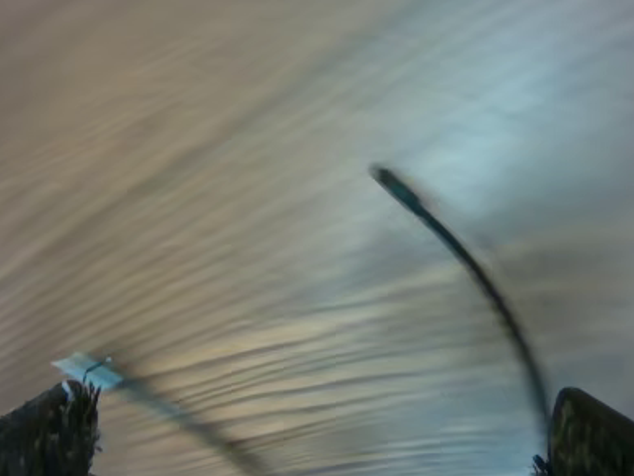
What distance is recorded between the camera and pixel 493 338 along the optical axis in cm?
22.4

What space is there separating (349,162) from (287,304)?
7.4 cm

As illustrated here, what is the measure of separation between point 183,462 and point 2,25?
26.9cm

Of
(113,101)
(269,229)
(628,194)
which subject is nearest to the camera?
(628,194)

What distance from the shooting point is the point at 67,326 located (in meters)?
0.302

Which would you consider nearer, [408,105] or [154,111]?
[408,105]

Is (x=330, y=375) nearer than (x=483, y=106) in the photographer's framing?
No

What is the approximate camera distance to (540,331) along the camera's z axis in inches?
8.54

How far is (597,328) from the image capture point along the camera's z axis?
0.687ft

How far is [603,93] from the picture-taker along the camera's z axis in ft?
0.668

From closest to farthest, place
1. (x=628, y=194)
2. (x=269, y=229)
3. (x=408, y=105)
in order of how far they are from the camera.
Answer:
(x=628, y=194) < (x=408, y=105) < (x=269, y=229)

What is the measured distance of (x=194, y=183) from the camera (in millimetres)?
269

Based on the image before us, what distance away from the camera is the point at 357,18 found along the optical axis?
9.30 inches

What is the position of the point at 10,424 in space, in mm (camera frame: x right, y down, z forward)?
(-42, 26, 74)

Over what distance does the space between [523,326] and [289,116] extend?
141 mm

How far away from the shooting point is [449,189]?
8.91 inches

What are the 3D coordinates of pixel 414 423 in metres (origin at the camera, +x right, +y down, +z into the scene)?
(0.044, 0.082, 0.237)

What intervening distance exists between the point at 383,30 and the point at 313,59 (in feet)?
0.114

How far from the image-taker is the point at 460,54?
0.222 m

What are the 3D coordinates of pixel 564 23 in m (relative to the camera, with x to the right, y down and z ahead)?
(0.100, -0.087, 0.207)

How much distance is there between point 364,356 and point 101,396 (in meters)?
0.154

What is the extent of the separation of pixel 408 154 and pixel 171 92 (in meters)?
0.127
